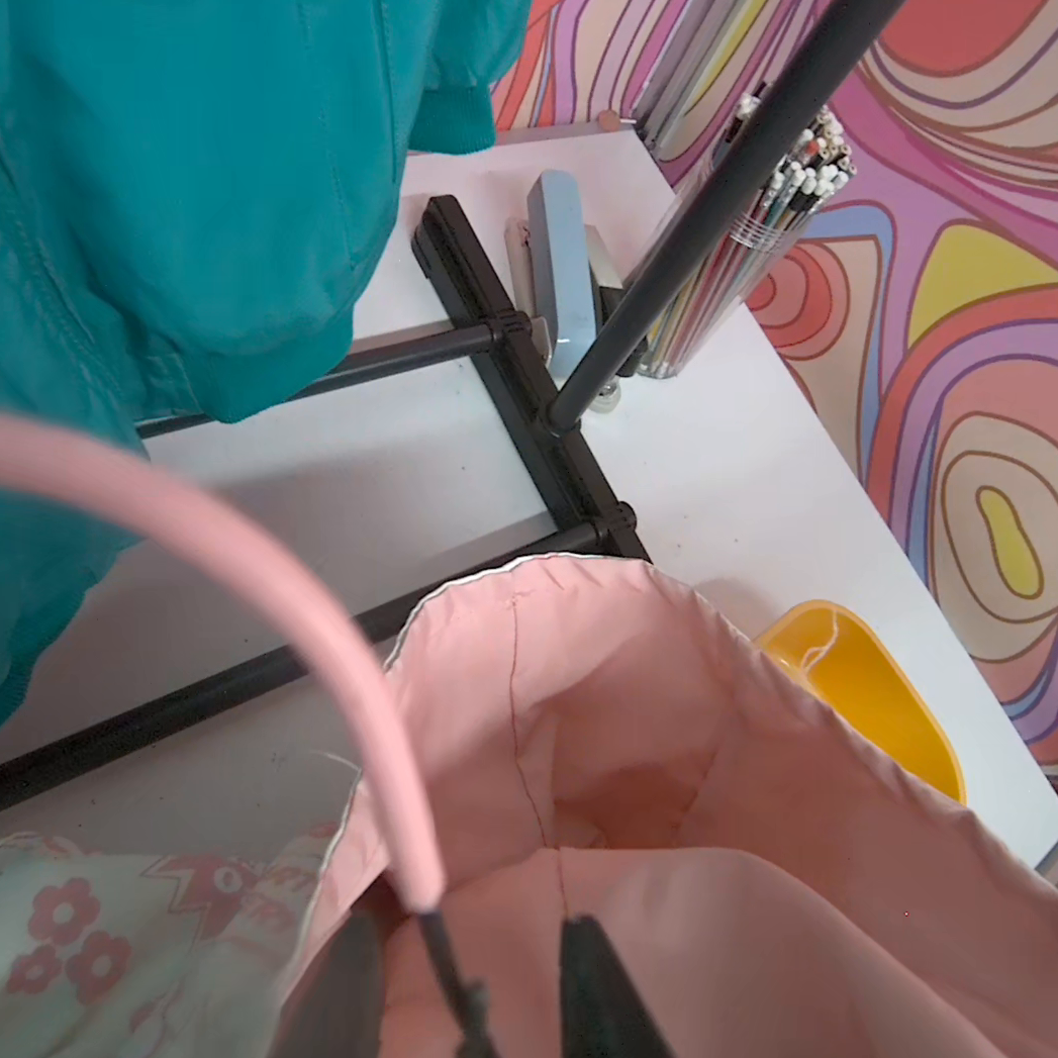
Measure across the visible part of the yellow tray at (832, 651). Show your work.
Physical size ~ 14.2 cm
Edge pixels: (786, 613), (957, 760)
Apparent size = sqrt((957 - 786)**2 + (760 - 613)**2) = 225 px
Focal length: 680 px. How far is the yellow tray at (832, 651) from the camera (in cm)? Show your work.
Distance = focal length * physical size / apparent size = 680 * 14.2 / 225 = 42.9 cm
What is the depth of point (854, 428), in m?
0.655
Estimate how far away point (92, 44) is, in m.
0.161
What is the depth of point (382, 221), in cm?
25.9
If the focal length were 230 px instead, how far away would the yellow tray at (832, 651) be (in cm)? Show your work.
Distance = focal length * physical size / apparent size = 230 * 14.2 / 225 = 14.5 cm
